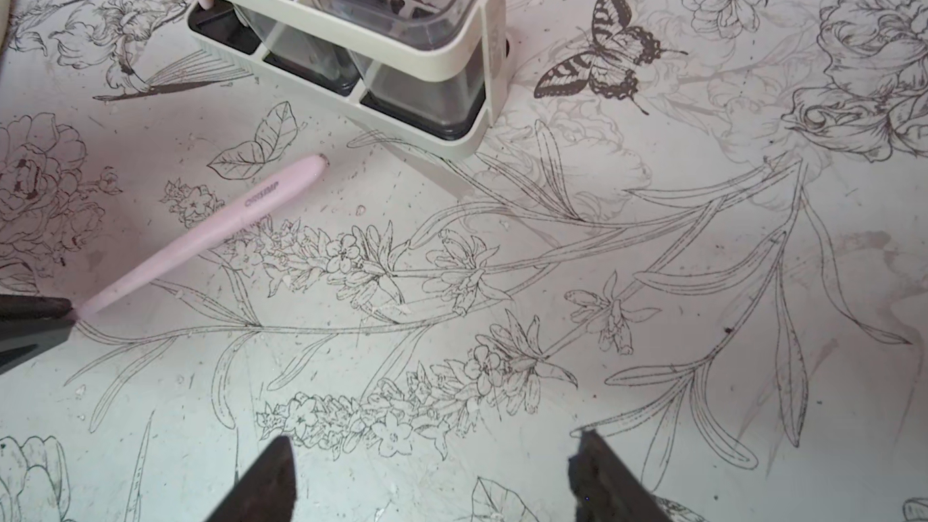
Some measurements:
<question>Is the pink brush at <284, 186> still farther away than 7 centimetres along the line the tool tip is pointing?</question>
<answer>yep</answer>
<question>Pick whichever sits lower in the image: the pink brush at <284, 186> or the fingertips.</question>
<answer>the fingertips</answer>
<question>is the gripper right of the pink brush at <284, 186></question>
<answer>yep</answer>
